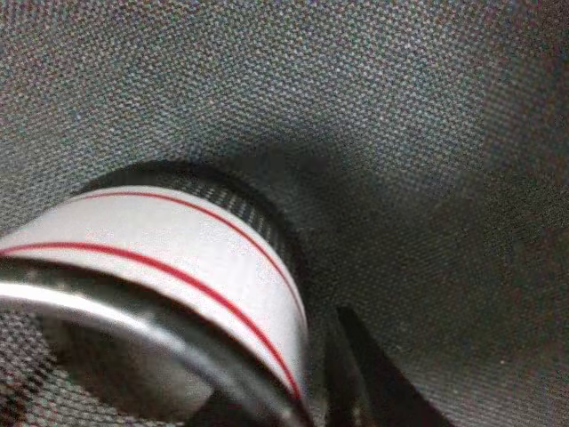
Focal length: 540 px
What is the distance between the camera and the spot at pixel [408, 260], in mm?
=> 163
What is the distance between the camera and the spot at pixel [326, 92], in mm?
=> 151
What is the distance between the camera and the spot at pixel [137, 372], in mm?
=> 158
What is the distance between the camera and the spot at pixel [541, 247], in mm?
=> 161
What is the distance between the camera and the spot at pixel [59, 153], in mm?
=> 155
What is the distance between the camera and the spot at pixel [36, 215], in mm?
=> 160
